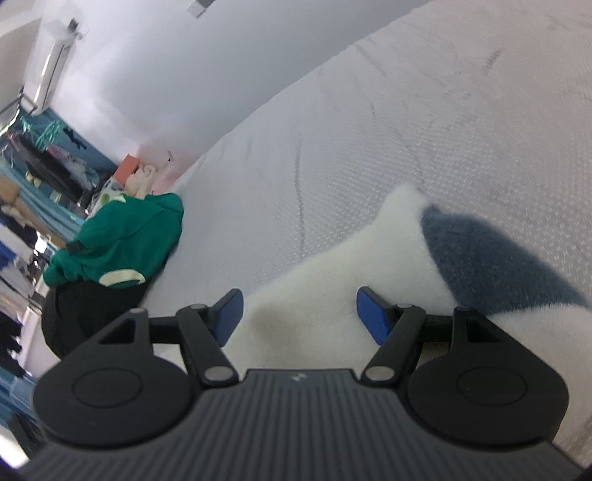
Is the spot at 243,21 at a shallower depth than the spot at 210,104? Answer yes or no.
Answer: yes
Is the spot at 367,25 at a shallower depth than the spot at 123,136? Answer yes or no.
Answer: yes
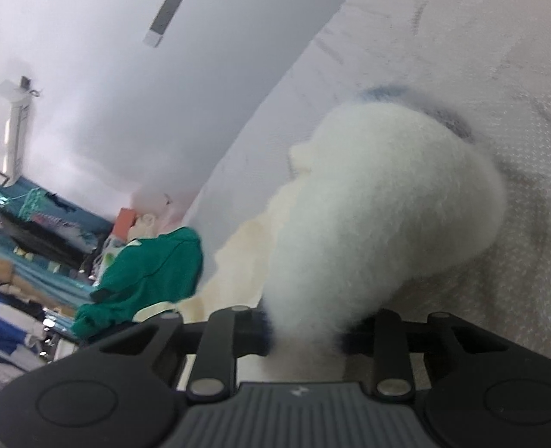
Is the spot at 118,14 at a shallower depth than the spot at 158,219? Answer yes or no.
Answer: yes
Is the spot at 252,23 at a shallower depth than the spot at 144,102? Answer yes or no.
Answer: yes
